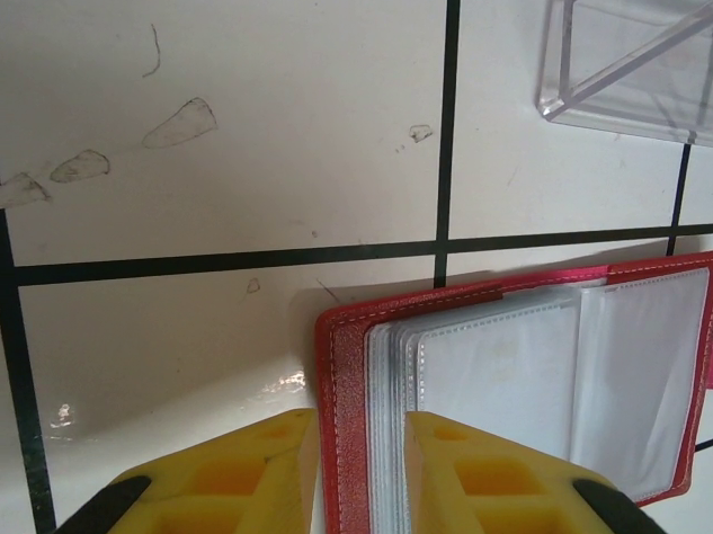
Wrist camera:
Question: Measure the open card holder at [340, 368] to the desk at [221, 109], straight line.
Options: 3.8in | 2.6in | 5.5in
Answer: 2.6in

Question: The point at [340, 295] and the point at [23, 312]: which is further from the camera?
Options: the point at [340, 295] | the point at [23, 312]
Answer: the point at [340, 295]

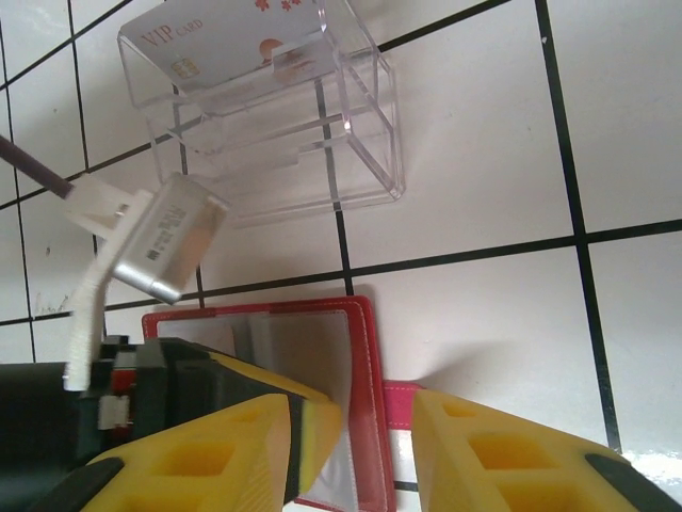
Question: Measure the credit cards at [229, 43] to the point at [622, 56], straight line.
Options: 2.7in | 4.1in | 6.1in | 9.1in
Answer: 6.1in

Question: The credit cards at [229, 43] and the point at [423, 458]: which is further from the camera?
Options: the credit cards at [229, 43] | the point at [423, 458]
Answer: the credit cards at [229, 43]

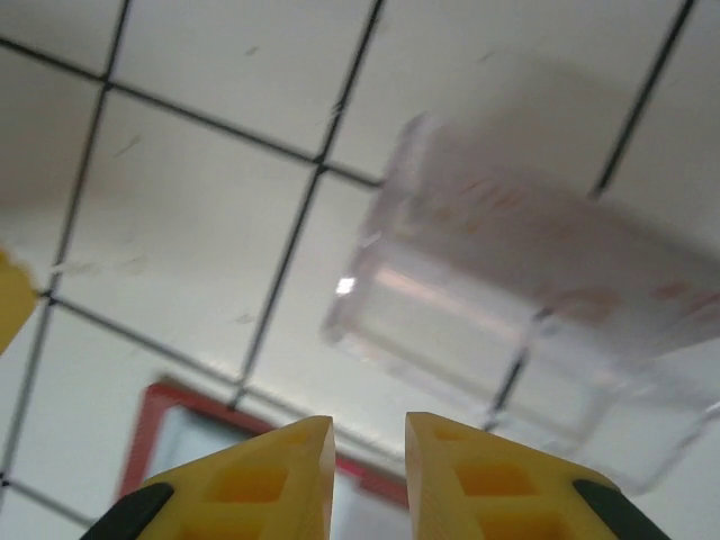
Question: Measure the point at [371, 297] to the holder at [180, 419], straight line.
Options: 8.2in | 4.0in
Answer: 4.0in

